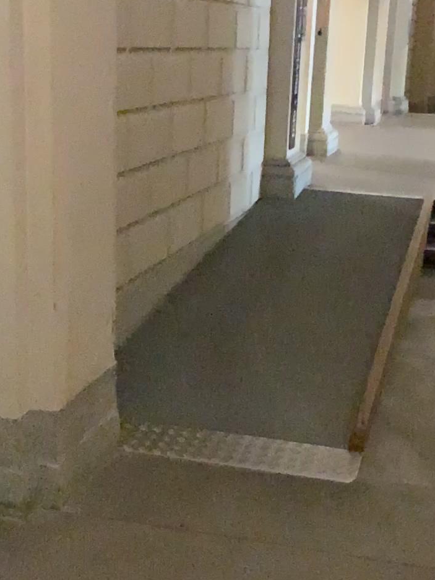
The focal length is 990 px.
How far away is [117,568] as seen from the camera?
2990mm

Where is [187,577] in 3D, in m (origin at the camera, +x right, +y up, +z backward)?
(-0.09, -0.86, -2.95)

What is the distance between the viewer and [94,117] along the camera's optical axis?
3259mm

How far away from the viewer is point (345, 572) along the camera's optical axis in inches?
118

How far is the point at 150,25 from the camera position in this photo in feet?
15.7

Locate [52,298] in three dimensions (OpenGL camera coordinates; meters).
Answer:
(-0.55, -0.03, -3.31)

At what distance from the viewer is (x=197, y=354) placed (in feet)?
15.2

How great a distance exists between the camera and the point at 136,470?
12.1 ft

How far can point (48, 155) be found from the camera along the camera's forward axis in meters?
3.16

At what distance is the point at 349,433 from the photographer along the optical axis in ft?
13.0

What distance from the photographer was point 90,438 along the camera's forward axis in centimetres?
373
